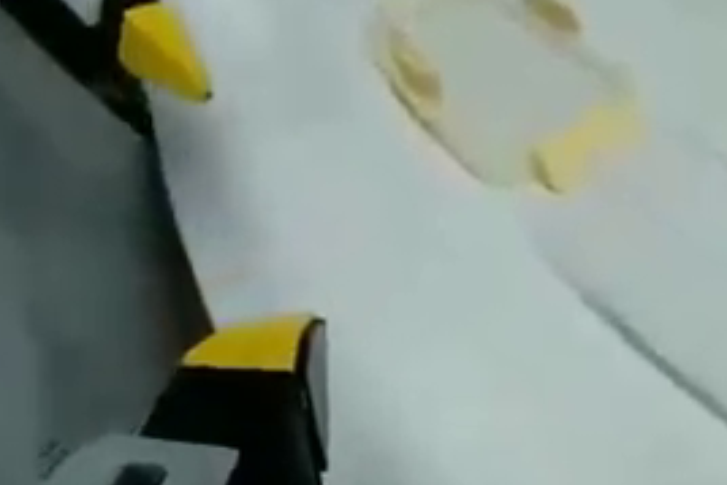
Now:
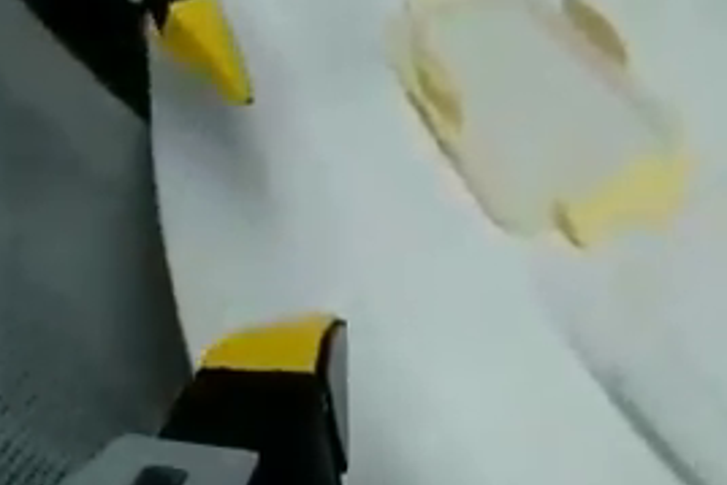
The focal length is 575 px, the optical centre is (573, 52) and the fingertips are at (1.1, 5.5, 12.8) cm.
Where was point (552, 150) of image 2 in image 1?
[522, 115]
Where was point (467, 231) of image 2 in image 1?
[451, 192]
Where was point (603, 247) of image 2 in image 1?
[579, 191]
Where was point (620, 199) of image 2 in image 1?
[589, 150]
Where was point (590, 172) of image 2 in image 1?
[559, 130]
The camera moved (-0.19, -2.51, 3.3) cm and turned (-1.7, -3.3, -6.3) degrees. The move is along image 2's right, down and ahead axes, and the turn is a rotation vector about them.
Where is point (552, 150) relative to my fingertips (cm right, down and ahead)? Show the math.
Same point in image 1: (522, 115)
Lens distortion: small
With the camera's turn undone = (522, 115) rotated by (1.7, 3.3, 6.3) degrees = (550, 93)
Disparity in y = 93 - 150 = -57 px
Pixels from centre = 93 - 52 = 41 px
Depth = (focal length · move down - pixels from centre · move ahead) / disparity = (575 · (-2.51) - 41 · 3.3) / (-57) = (-1443.25 - 135.3) / (-57) = -1578.55 / (-57) = 27.7 cm
Right of the camera = (x - centre x) · depth / focal length = (552 - 573) · 27.7 / 575 = -1.0 cm
Down from the camera = (y - centre y) · depth / focal length = (150 - 52) · 27.7 / 575 = 4.7 cm
Offset = (right, down, depth) - fingertips = (-1.0, 4.7, 27.7) - (1.1, 5.5, 12.8) = (-2.1, -0.8, 14.9) cm
Between the fingers? no
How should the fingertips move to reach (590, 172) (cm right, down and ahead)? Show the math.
Same point in image 1: (559, 130)
Lens distortion: small
With the camera's turn undone = (559, 130) rotated by (1.7, 3.3, 6.3) degrees = (585, 113)
Disparity in y = 113 - 172 = -59 px
Pixels from centre = 113 - 52 = 61 px
Depth = (focal length · move down - pixels from centre · move ahead) / disparity = (575 · (-2.51) - 61 · 3.3) / (-59) = (-1443.25 - 201.3) / (-59) = -1644.55 / (-59) = 27.9 cm
Right of the camera = (x - centre x) · depth / focal length = (590 - 573) · 27.9 / 575 = 0.8 cm
Down from the camera = (y - centre y) · depth / focal length = (172 - 52) · 27.9 / 575 = 5.8 cm
Offset = (right, down, depth) - fingertips = (0.8, 5.8, 27.9) - (1.1, 5.5, 12.8) = (-0.3, 0.3, 15.1) cm
Between the fingers? no
